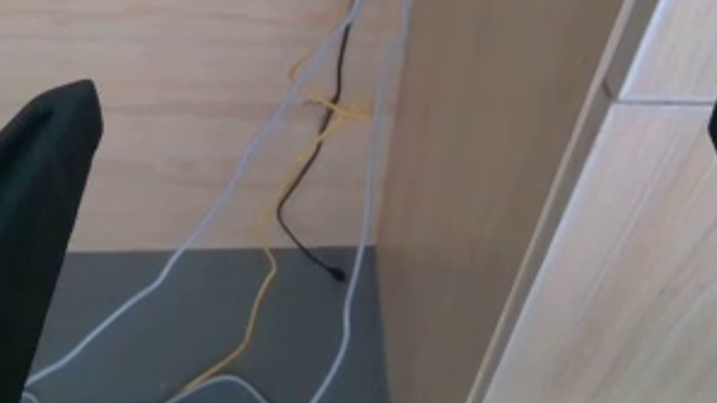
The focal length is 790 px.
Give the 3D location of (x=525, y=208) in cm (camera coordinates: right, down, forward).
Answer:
(10.8, 0.5, 52.4)

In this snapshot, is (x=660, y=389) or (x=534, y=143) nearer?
(x=534, y=143)

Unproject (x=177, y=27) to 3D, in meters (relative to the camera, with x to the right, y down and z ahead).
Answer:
(-0.207, -0.197, 0.895)

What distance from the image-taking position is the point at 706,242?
49.2cm

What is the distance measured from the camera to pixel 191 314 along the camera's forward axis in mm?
1153

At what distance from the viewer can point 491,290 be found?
603mm

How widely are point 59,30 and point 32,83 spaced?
0.325ft

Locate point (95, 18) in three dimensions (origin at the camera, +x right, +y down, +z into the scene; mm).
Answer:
(-297, -205, 880)

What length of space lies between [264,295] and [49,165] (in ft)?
3.558

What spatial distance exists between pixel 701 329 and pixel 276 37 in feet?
1.824

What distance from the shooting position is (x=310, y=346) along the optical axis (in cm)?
114.3

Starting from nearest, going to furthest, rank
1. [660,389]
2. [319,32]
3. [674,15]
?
[674,15], [660,389], [319,32]

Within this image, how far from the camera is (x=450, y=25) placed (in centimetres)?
71.3

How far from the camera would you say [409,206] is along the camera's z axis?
0.941m

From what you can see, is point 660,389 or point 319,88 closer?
point 660,389

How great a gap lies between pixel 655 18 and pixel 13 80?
800mm

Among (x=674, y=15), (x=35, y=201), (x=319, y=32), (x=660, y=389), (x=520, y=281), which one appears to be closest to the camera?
(x=35, y=201)

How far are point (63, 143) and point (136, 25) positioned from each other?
82.9 cm

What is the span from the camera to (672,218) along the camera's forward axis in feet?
1.554

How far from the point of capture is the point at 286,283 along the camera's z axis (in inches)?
46.81

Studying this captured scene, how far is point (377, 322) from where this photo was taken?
116.7cm

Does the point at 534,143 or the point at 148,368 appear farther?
the point at 148,368

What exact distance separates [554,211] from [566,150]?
0.042m
